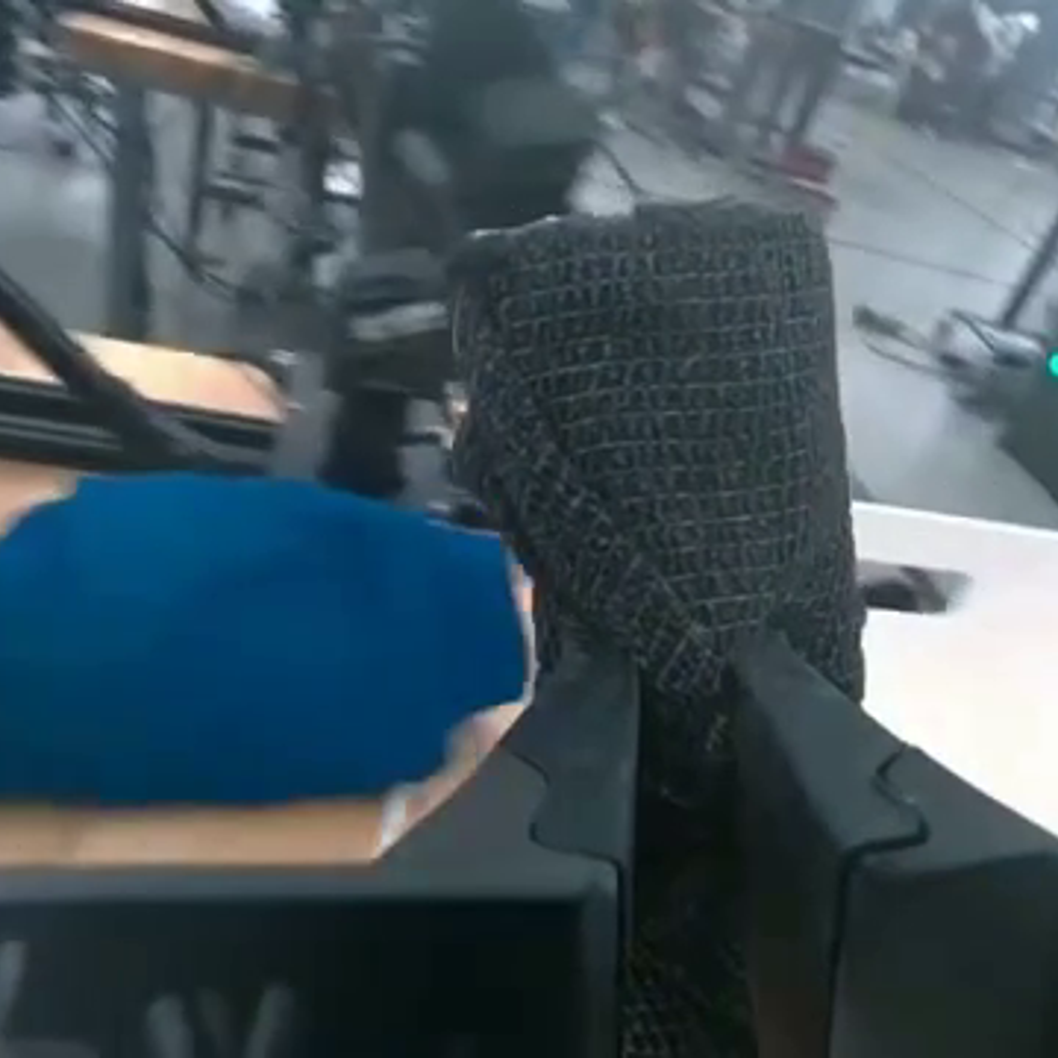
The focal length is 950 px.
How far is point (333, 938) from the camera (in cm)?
3.3
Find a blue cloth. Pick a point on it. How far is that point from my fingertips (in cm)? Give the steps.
Where the fingertips would meet: at (668, 692), depth ≈ 10.9 cm
Blue cloth: at (213, 642), depth ≈ 43.0 cm
Forward = object depth − fingertip depth = 43.0 − 10.9 = 32.1 cm
Right of the fingertips ≈ -17.5 cm
Down from the fingertips ≈ 3.2 cm
Straight-line distance = √(forward² + right² + down²) = √(32.1² + (-17.5)² + 3.2²) = 36.7 cm
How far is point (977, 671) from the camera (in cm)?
47.6
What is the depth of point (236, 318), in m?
2.369
